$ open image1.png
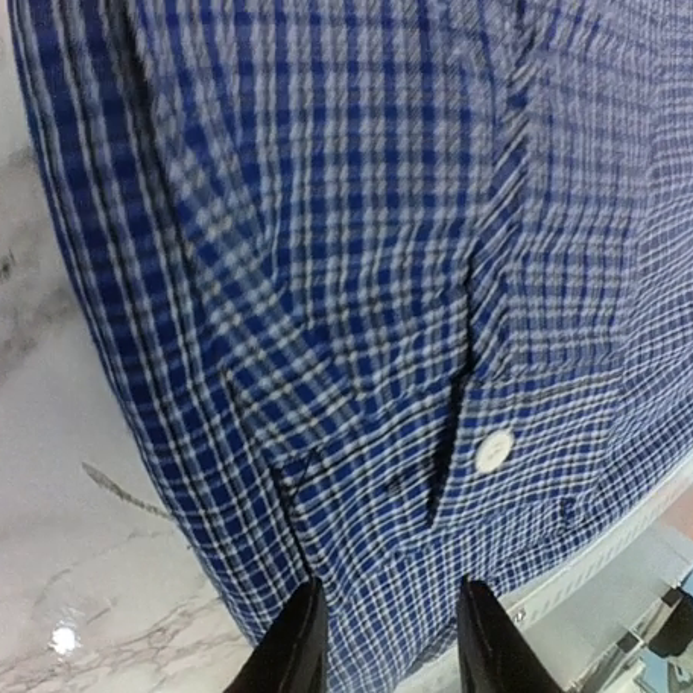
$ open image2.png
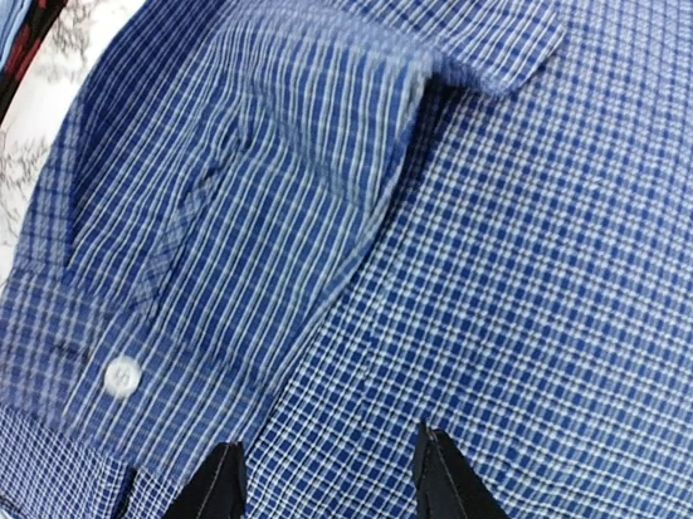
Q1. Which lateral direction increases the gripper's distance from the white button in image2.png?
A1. Right.

